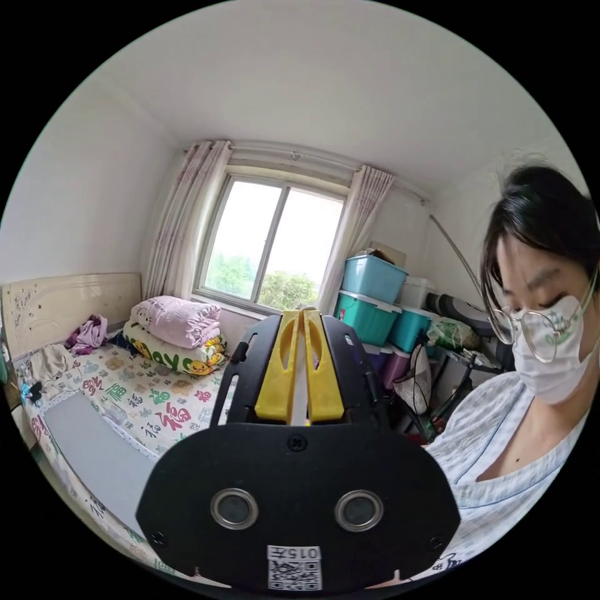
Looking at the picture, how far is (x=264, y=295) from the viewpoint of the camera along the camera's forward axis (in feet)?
6.68

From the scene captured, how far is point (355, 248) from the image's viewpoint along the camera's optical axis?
1.56m

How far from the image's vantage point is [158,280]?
5.300 ft

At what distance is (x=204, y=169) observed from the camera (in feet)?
4.71

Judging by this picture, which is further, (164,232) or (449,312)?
(164,232)

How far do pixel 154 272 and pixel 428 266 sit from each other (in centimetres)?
306.3

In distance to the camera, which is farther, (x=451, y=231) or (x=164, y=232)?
(x=164, y=232)

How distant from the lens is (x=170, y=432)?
70.4 cm

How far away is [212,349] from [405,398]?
1.63 m

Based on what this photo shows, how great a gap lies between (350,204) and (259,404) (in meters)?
1.85

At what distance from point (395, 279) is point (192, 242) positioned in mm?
1982

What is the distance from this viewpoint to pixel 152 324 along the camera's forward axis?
116.4 centimetres

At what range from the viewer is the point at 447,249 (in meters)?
1.26

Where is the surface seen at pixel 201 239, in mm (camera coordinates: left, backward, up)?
(1166, -1732, 773)

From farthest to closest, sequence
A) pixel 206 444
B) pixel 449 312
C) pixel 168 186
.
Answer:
1. pixel 168 186
2. pixel 449 312
3. pixel 206 444

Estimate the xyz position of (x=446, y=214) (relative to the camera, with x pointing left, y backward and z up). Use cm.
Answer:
(-143.7, -125.1, 92.4)

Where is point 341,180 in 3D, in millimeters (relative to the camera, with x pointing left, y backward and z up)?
(-421, -1603, 1379)

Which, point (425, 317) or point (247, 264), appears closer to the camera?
point (425, 317)

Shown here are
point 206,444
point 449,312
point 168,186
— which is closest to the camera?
point 206,444

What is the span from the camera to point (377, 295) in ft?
3.87

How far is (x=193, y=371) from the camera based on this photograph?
1.25 meters

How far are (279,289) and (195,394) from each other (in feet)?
4.53

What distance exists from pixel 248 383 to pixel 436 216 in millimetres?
2238
